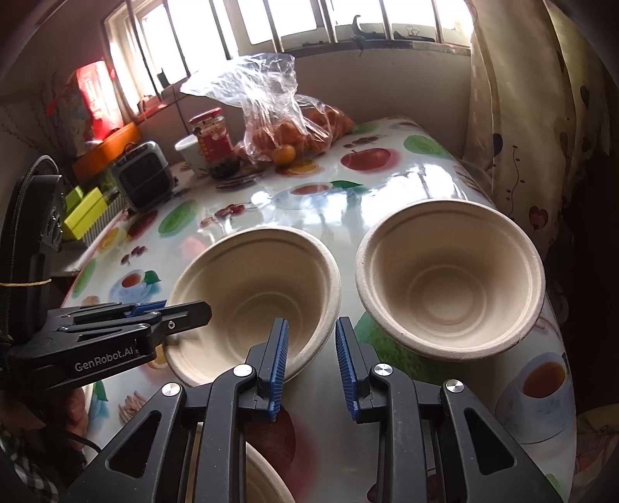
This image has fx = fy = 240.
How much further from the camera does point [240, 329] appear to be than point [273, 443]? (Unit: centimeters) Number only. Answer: 6.1
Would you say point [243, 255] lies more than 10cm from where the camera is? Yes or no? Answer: Yes.
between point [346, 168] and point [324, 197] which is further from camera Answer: point [346, 168]
